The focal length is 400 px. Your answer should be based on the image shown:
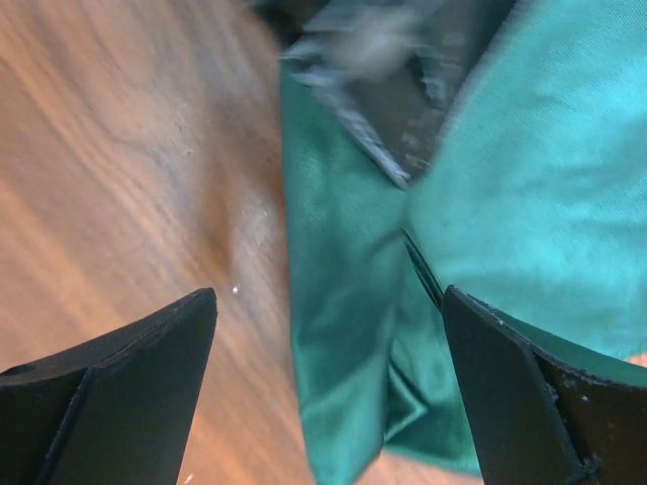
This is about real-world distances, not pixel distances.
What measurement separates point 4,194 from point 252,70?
11.0 cm

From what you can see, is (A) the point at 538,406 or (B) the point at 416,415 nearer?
(A) the point at 538,406

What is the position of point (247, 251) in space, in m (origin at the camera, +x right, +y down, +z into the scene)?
(-0.036, 0.001, 0.167)

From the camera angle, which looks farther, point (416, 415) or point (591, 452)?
point (416, 415)

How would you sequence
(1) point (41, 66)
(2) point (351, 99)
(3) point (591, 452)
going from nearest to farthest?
(3) point (591, 452) → (2) point (351, 99) → (1) point (41, 66)

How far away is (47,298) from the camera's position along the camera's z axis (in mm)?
172

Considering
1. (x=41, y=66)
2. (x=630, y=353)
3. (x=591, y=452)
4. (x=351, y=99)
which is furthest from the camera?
(x=630, y=353)

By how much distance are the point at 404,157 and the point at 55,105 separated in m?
0.128

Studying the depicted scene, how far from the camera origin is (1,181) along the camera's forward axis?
15.3cm

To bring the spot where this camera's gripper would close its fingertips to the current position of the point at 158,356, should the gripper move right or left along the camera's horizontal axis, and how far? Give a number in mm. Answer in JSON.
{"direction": "left", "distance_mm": 43}

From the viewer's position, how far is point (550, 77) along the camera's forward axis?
146 millimetres

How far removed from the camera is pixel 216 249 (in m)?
0.167

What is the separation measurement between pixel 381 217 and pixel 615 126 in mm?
97

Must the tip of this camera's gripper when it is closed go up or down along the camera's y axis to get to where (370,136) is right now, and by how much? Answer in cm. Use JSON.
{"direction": "up", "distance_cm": 4.7}

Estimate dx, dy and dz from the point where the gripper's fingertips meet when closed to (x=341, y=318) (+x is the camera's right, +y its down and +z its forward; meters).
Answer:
(0.006, 0.014, 0.031)

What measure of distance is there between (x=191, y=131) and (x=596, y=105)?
155 millimetres

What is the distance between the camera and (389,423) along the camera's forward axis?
202 mm

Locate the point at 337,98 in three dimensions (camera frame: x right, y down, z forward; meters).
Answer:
(0.001, -0.031, 0.082)

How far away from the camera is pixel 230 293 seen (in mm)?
175

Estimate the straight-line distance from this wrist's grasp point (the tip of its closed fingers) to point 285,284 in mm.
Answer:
31

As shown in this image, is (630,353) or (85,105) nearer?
(85,105)

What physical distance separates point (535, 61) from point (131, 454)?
174mm

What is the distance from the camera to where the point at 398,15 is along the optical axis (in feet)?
0.248

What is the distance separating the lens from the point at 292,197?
0.521 feet

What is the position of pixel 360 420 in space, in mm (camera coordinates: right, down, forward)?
(14, 85, 197)

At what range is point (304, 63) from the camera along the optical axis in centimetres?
7.2

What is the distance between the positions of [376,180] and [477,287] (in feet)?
0.223
